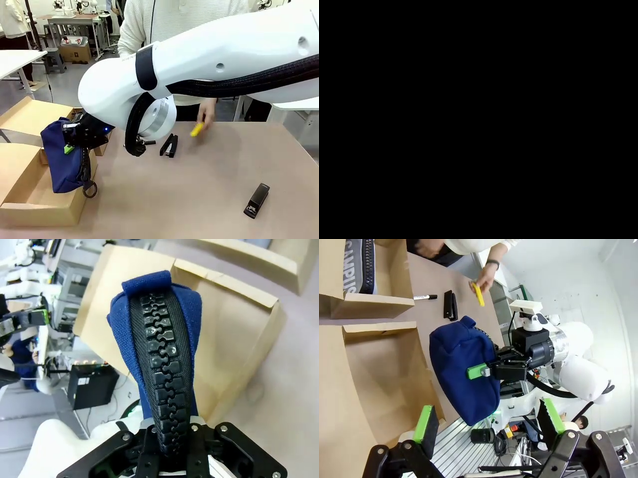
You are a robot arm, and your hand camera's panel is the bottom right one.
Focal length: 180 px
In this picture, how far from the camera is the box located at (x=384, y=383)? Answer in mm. Roughly 378 mm
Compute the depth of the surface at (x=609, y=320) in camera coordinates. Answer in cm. Roughly 281.2 cm
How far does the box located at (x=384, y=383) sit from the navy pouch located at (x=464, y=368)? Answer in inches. Roughly 8.1 in
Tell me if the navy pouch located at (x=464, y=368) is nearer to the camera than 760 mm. Yes
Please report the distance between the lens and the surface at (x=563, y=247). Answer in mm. Roughly 2630 mm
